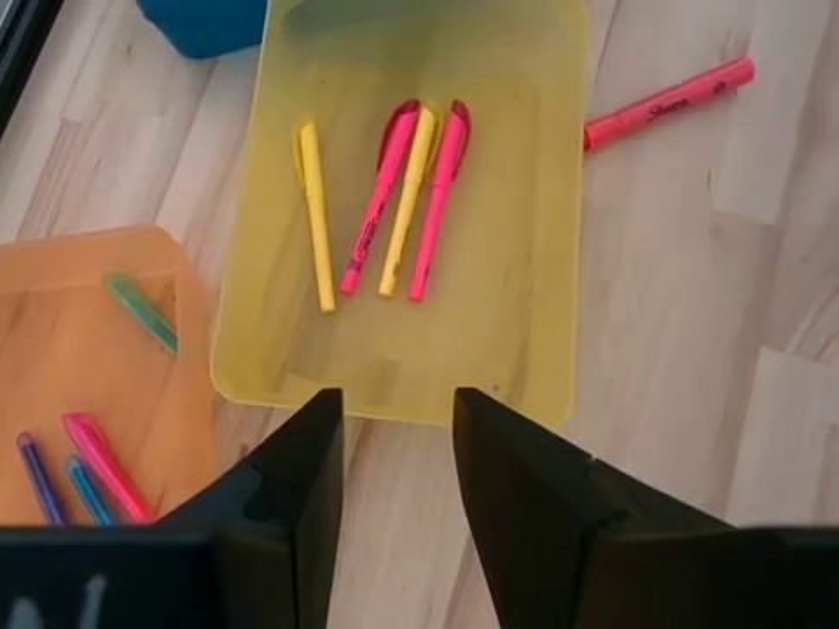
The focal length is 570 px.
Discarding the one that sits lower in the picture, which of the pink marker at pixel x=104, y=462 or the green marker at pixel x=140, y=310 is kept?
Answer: the green marker
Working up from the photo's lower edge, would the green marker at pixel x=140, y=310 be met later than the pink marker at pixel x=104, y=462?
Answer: yes
